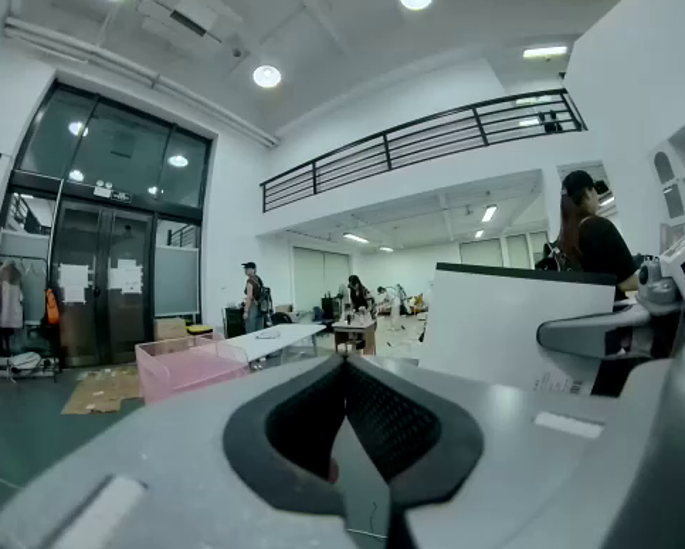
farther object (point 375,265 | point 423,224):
Point 375,265.
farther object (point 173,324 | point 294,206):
Point 294,206.
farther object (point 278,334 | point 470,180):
Point 470,180.
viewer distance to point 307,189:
13.1 feet.
